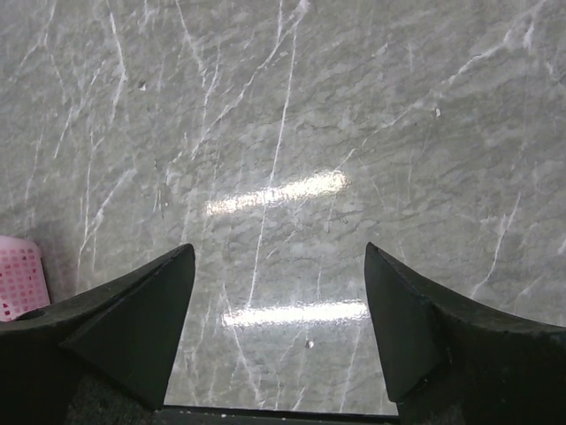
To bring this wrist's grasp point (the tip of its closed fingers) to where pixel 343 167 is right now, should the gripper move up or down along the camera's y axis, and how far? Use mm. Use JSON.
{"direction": "up", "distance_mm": 62}

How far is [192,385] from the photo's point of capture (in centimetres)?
42.8

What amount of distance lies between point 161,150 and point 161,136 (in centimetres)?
1.8

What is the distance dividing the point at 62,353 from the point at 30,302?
554 mm

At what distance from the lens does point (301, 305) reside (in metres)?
0.372

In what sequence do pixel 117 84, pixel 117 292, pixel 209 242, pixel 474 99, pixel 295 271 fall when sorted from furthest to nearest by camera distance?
pixel 117 84 → pixel 209 242 → pixel 295 271 → pixel 474 99 → pixel 117 292

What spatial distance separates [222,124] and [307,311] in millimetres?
234

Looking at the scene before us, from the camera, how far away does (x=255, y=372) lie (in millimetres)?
394

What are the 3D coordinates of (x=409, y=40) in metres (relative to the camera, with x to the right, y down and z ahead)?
(0.114, -0.163, 0.330)

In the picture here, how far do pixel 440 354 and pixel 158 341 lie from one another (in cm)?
8.4

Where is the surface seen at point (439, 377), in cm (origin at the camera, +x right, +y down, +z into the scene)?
(3.2, 3.6, 7.4)

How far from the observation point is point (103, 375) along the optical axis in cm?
7.8

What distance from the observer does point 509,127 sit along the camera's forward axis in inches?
11.74

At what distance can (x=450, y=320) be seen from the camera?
0.073m

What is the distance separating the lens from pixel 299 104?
372 millimetres

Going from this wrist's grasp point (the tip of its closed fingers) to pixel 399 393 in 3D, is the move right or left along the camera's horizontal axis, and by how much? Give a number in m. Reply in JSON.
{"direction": "right", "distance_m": 0.038}

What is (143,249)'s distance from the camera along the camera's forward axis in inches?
17.99

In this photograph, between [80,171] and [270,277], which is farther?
[80,171]

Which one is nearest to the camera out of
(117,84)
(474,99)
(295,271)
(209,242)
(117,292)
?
(117,292)

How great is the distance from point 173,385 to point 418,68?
461 millimetres

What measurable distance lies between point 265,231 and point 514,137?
0.253 meters

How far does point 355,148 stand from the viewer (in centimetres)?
34.9

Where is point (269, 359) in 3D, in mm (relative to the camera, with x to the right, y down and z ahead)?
(-23, 165, 387)

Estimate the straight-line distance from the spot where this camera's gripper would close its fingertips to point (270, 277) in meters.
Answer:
0.244

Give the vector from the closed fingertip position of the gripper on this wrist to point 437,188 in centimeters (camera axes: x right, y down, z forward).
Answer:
(14.2, -3.9, 17.1)

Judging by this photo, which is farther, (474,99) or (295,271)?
(295,271)

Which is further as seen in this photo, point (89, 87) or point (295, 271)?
point (89, 87)
